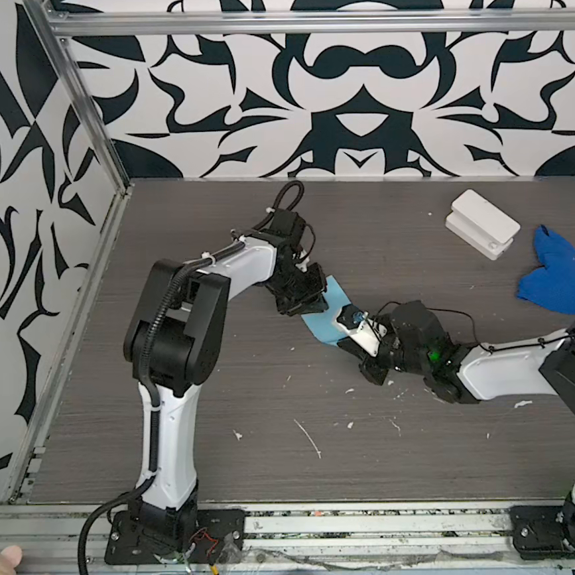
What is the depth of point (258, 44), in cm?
101.0
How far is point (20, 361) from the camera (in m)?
0.91
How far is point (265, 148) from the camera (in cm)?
122.8
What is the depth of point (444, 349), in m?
0.75
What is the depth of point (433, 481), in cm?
81.1
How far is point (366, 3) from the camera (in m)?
0.96
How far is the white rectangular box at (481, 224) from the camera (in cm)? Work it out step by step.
Edges: (450, 203), (512, 245)
Real span ≈ 15.8 cm
Span in pixels = √((512 - 450)² + (245 - 203)²) = 75 px
Focal length ≈ 500 px
Depth = focal length × real span / span in pixels = 500 × 15.8 / 75 = 105.3 cm
